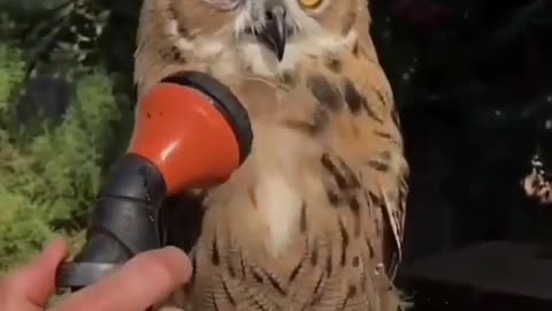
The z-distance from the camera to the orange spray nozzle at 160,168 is 107.8 cm.
